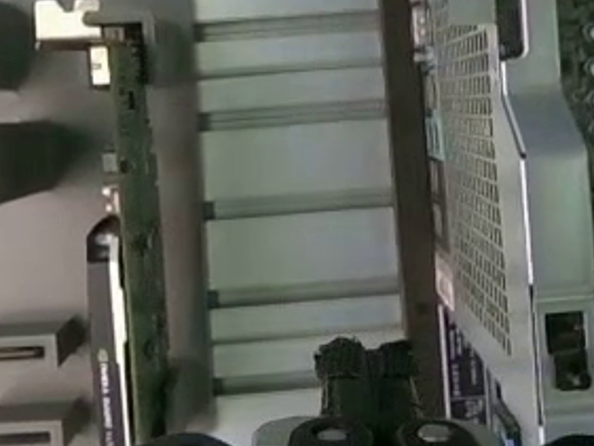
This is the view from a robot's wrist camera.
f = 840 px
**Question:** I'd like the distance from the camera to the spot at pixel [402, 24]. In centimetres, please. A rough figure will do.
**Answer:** 34 centimetres

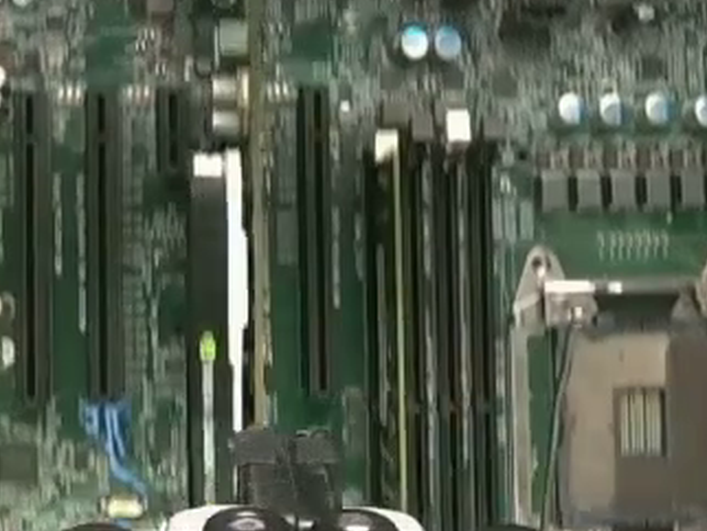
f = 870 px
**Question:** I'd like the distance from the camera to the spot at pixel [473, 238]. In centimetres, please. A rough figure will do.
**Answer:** 26 centimetres

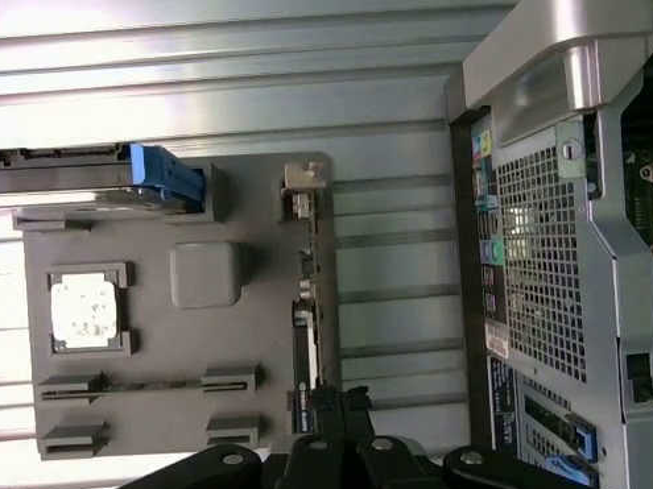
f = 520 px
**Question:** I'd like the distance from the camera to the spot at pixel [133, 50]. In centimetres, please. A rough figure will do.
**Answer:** 37 centimetres

